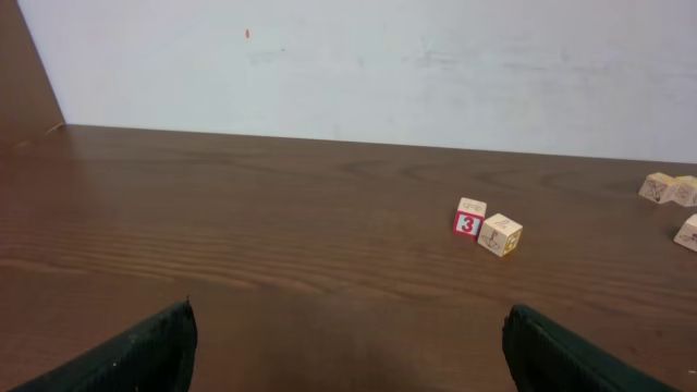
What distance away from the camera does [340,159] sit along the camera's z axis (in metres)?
0.555

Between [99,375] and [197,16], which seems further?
[197,16]

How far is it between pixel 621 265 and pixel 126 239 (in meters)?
0.522

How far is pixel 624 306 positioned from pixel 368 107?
1.398 ft

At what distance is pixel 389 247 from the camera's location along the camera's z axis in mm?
377

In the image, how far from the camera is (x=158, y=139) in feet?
1.953

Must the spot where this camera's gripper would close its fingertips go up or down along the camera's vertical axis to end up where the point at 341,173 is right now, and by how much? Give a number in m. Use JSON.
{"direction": "up", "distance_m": 0.067}

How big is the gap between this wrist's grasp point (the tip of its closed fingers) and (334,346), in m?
0.196

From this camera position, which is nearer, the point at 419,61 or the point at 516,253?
the point at 516,253

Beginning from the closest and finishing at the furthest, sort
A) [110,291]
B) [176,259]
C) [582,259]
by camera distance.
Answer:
[110,291], [176,259], [582,259]

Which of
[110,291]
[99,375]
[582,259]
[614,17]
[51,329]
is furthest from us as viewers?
[614,17]

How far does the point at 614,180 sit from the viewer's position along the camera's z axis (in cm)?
53.1

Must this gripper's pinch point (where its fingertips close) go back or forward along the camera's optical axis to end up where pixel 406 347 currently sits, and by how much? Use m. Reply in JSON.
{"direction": "forward", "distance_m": 0.179}

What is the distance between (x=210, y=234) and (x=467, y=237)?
28.4 cm

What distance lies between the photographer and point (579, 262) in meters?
0.367

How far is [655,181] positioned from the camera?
0.473 metres

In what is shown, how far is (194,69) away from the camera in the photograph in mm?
577

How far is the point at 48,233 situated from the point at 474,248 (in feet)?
1.501

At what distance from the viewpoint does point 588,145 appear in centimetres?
58.8

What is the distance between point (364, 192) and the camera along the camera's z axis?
0.472 metres

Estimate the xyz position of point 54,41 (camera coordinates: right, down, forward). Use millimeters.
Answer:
(-485, -254, 573)

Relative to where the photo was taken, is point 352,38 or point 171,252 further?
point 352,38

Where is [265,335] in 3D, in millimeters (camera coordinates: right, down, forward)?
(-68, 110, 279)

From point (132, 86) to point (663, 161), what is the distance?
2.994ft

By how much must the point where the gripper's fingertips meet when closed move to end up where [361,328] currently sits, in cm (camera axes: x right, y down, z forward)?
(0.9, 7.4, 19.3)

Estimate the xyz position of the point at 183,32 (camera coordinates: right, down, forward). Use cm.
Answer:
(-26.3, -25.8, 55.0)

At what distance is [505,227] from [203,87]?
51.4 centimetres
